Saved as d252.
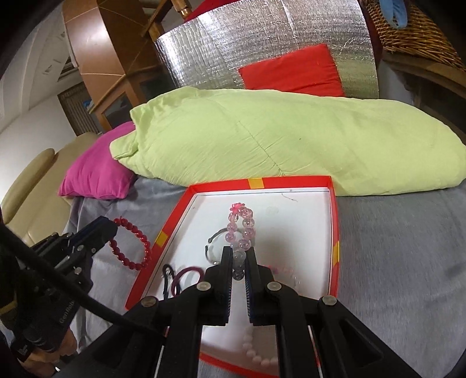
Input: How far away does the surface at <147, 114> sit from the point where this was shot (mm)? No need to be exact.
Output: Maybe 385 millimeters.
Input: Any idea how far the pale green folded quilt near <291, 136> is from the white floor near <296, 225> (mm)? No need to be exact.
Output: Best guess: 127 millimeters.
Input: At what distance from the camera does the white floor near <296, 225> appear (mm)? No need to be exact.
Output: Looks like 235 millimeters.
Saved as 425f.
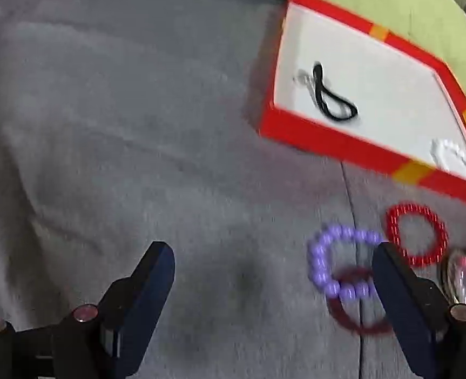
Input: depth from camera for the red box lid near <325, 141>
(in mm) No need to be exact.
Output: I'd estimate 244 millimeters.
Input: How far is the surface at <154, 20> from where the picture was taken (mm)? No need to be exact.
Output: I'd say 305 millimeters.
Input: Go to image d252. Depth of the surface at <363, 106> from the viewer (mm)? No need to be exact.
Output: It's about 244 millimeters away.
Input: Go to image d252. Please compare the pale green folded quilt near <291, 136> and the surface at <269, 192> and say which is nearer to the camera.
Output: the pale green folded quilt near <291, 136>
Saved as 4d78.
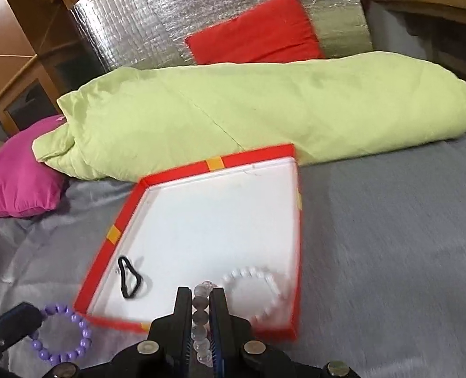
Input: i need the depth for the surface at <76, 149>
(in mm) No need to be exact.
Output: I'd estimate 475 millimeters.
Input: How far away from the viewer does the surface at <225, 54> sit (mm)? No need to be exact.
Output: Its depth is about 816 millimeters.
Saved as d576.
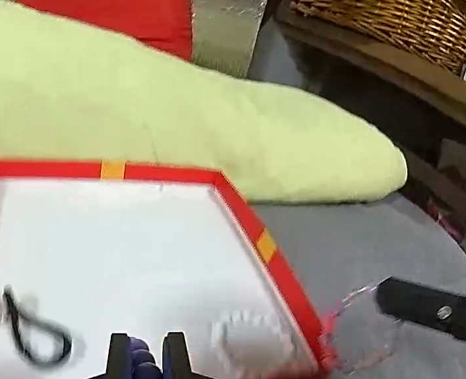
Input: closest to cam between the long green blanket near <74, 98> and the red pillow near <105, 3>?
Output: It's the long green blanket.
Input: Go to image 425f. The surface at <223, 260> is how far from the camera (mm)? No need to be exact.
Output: The depth is 181 millimeters.
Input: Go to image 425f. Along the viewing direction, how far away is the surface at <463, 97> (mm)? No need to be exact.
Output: 356 millimeters.
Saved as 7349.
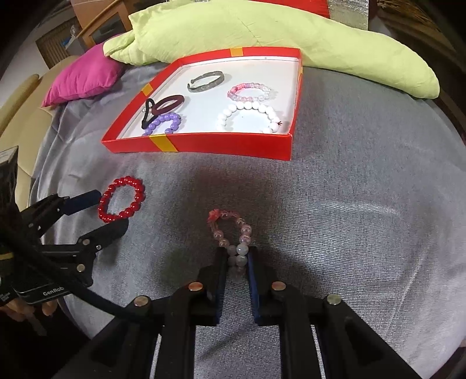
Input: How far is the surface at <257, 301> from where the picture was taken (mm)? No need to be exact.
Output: 70 millimeters from the camera.
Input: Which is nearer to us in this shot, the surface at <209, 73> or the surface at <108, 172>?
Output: The surface at <108, 172> is in front.
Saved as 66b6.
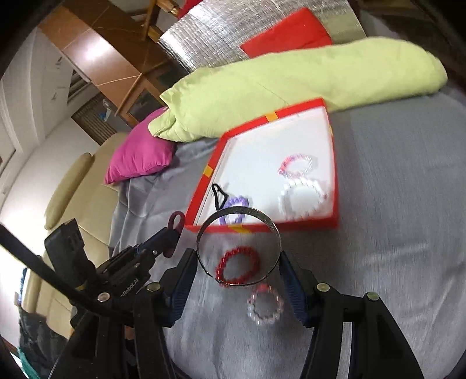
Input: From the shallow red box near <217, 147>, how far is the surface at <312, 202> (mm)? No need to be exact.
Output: approx 287 millimeters
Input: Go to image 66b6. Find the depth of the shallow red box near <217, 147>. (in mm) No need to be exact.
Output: 419 millimeters.
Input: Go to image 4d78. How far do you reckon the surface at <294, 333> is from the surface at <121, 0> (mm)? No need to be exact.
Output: Approximately 1083 millimeters.
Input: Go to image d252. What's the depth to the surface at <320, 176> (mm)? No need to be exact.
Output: Close to 246 millimeters.
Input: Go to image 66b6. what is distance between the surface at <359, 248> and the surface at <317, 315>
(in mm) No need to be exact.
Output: Close to 123 millimeters.
